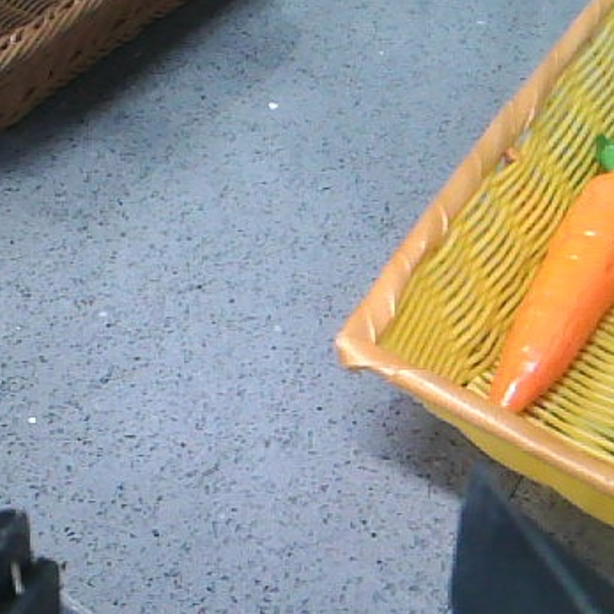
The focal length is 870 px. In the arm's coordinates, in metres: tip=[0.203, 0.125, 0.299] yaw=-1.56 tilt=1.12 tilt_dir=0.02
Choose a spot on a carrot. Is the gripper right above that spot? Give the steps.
Carrot: at (581, 280)
Going straight down, the gripper lands: below the picture
Gap right in the picture ~ 0.131 m
Gap up in the picture ~ 0.201 m
Picture right, in the arm's axes = (cos(yaw), sin(yaw)) = (cos(-1.56), sin(-1.56)) = (0.011, -1.000)
Picture up, in the arm's axes = (-sin(yaw), cos(yaw)) = (1.000, 0.011)
Move = gap right * picture right + gap up * picture up = 0.131 * (0.011, -1.000) + 0.201 * (1.000, 0.011) = (0.202, -0.129) m
New position = tip + move = (0.203, 0.125) + (0.202, -0.129) = (0.405, -0.004) m
Length of the move = sqrt(0.202**2 + (-0.129)**2) = 0.240 m
Lined up (within 0.02 m)? 0.240 >= 0.02, so no
